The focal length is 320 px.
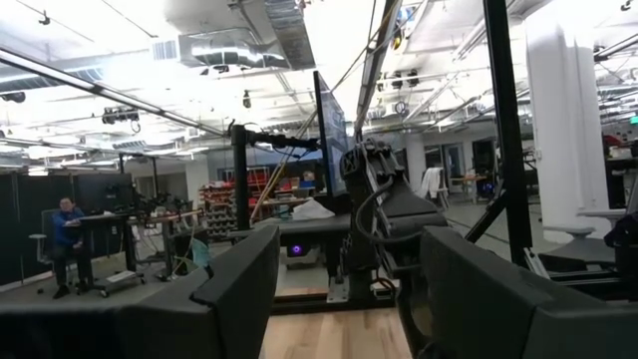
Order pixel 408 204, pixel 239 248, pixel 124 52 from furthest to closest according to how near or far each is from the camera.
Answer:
pixel 124 52, pixel 408 204, pixel 239 248

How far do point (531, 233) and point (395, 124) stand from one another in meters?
4.475

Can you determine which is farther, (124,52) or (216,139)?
(216,139)

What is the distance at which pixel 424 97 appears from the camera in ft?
16.092

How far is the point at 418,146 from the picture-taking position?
16.127 feet

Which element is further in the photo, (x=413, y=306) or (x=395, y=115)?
(x=395, y=115)

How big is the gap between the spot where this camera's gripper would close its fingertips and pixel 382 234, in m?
0.222

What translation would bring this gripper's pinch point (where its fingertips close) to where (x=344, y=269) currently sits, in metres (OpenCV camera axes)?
(0.043, 0.187, 0.654)

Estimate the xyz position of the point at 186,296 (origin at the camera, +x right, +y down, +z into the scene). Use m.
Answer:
(-0.025, 0.021, 0.060)

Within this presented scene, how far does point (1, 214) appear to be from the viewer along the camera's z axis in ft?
10.297

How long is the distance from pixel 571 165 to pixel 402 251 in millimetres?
3530

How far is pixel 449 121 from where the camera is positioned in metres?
4.878

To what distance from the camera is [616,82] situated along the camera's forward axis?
14.429 feet

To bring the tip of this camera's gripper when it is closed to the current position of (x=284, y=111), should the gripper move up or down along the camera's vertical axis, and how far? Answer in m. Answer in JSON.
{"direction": "up", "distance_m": 1.117}

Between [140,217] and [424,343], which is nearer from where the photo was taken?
[424,343]

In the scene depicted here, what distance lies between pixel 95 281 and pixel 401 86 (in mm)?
4634

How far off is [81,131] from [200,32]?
2.797m

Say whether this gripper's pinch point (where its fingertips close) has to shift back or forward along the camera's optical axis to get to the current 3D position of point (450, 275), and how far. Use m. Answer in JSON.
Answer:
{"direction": "back", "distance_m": 0.025}

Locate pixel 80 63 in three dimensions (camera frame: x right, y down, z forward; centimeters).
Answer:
(-258.7, -127.6, 341.4)

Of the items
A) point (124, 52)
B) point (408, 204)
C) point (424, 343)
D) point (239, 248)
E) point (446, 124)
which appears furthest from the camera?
point (446, 124)

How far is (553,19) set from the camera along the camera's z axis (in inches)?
118.76

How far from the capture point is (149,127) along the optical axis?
490.3 centimetres

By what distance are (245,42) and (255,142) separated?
269.2cm

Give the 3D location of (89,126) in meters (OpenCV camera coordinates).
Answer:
(-3.451, -0.837, 4.737)

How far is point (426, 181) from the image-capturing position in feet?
14.488

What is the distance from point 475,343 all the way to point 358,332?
0.572m

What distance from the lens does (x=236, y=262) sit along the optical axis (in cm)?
7.5
